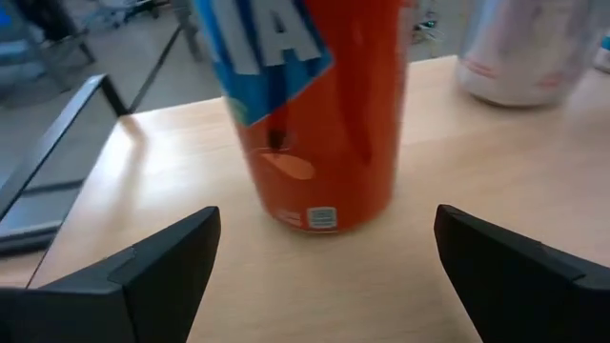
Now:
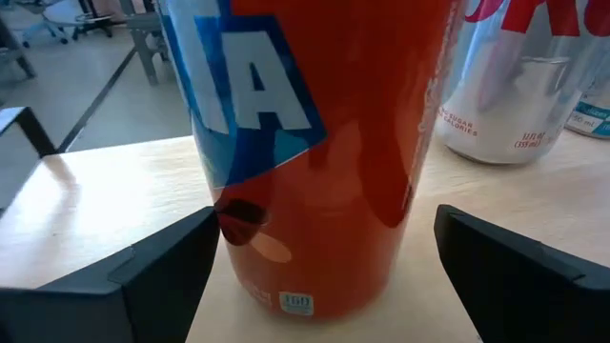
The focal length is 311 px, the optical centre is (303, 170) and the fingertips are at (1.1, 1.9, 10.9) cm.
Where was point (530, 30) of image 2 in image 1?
out of view
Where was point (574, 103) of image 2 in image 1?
[595, 41]
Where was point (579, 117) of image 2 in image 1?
[607, 55]
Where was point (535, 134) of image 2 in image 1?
[554, 74]
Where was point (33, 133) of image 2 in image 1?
[112, 97]
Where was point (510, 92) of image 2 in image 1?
[528, 34]
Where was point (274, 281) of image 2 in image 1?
[300, 200]
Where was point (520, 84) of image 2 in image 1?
[539, 25]
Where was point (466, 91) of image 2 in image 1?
[486, 37]
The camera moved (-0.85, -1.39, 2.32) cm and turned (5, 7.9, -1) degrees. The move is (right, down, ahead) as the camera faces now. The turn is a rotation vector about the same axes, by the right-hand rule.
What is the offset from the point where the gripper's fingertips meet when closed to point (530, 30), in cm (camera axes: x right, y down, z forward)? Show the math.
Match in image 1: out of view, so can't triangulate
Estimated depth ≈ 12.2 cm
Right of the camera = (x - centre x) × depth / focal length = (530 - 303) × 12.2 / 311 = 8.9 cm
Down from the camera = (y - centre y) × depth / focal length = (30 - 170) × 12.2 / 311 = -5.5 cm
Offset = (right, down, depth) - fingertips = (8.9, -5.5, 12.2) - (1.1, 1.9, 10.9) = (7.8, -7.4, 1.3) cm
Would the fingertips close on that exact spot? no
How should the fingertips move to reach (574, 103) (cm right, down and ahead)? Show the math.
Match in image 1: (595, 41)
Lens distortion: small
With the camera's turn undone = (595, 41) rotated by (-5, -7.9, 1) degrees = (518, 87)
Parallax in x = 518 - 574 = -56 px
Pixels from centre = 518 - 303 = 215 px
Depth = (focal length × move right - pixels from centre × move ahead) / parallax = (311 × (-0.85) - 215 × 2.32) / (-56) = (-264.35 - 498.8) / (-56) = -763.15 / (-56) = 13.6 cm
Right of the camera ≈ 12.0 cm
Down from the camera ≈ -3.0 cm
Offset = (right, down, depth) - fingertips = (12.0, -3.0, 13.6) - (1.1, 1.9, 10.9) = (10.9, -4.9, 2.7) cm
Would the fingertips close on that exact spot? no
